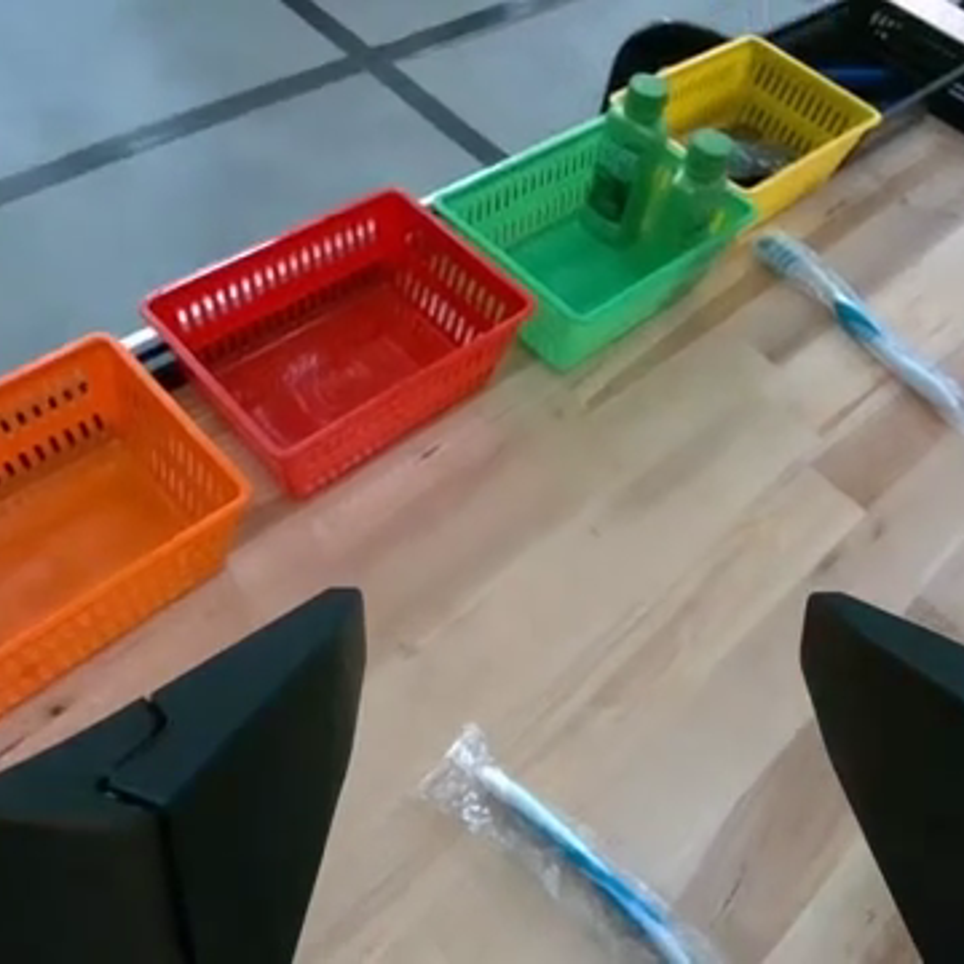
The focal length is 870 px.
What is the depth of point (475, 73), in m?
2.107
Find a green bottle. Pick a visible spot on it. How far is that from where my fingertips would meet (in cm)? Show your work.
Where the fingertips would meet: pixel (581, 641), depth ≈ 11.0 cm
Green bottle: pixel (635, 137), depth ≈ 48.0 cm
Ahead = object depth - fingertip depth = 48.0 - 11.0 = 37.0 cm
Right of the fingertips ≈ 6.5 cm
Down from the fingertips ≈ -21.4 cm
Distance = sqrt(ahead^2 + right^2 + down^2) = sqrt(37.0^2 + 6.5^2 + (-21.4)^2) = 43.2 cm
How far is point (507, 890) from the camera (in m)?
0.320
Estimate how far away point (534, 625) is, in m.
0.385
